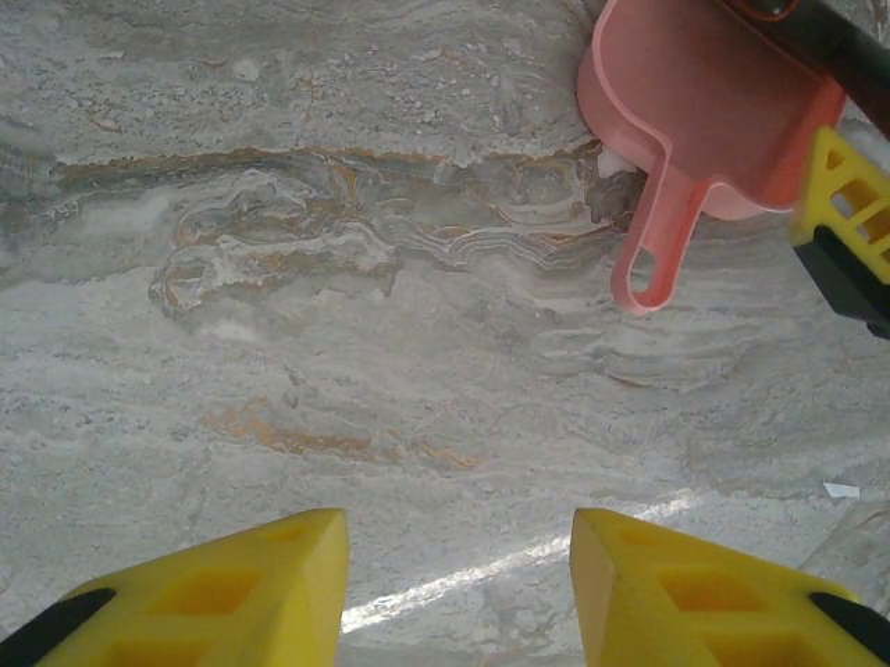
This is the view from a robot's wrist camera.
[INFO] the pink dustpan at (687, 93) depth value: 26.1 centimeters
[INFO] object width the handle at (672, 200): 2.5 centimeters
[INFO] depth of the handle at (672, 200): 24.8 centimeters
